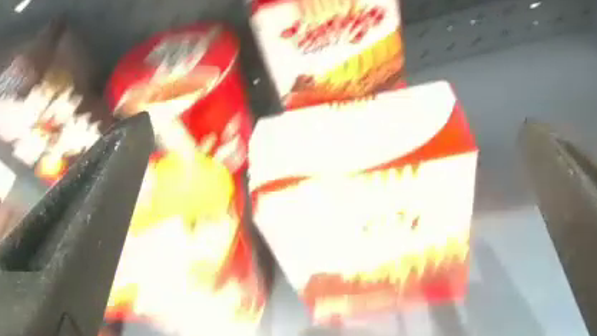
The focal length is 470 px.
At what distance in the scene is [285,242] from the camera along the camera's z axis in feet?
0.738

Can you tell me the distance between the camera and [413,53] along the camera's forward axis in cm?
42.3

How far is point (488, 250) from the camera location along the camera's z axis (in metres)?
0.310

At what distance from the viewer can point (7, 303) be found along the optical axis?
66 mm

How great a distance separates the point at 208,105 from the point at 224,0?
9.8 cm

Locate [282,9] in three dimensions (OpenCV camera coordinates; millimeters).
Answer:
(-11, -109, 318)

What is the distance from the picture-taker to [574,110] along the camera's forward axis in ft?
1.210

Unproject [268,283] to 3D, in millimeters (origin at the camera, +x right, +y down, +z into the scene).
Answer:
(-21, 80, 325)

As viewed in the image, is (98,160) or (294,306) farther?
(294,306)

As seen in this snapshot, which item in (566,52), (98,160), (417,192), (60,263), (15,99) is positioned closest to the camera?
(60,263)

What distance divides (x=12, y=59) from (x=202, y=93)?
142mm

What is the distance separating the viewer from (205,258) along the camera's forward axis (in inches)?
9.10

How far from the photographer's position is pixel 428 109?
0.216 meters

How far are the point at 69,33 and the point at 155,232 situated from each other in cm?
20.9

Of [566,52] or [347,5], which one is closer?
[347,5]

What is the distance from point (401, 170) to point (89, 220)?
0.144 meters

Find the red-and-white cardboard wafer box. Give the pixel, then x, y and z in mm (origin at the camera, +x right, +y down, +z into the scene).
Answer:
[362, 202], at (29, 15, 212)

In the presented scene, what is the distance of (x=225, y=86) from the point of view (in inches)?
13.16
